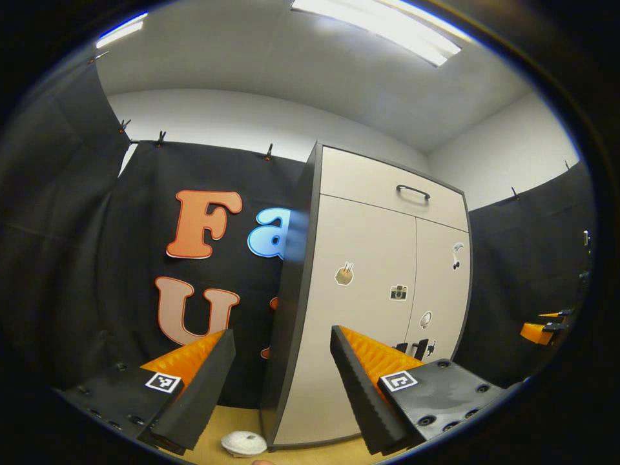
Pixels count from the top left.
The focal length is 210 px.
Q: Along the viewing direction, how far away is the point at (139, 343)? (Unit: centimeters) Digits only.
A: 49.2
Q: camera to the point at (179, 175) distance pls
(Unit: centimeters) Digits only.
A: 73.2
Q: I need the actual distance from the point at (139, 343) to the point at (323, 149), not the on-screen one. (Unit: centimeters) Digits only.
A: 102.6
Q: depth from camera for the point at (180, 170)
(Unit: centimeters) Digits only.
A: 74.6
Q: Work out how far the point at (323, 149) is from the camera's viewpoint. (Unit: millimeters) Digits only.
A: 489
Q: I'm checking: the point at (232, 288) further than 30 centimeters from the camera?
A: yes
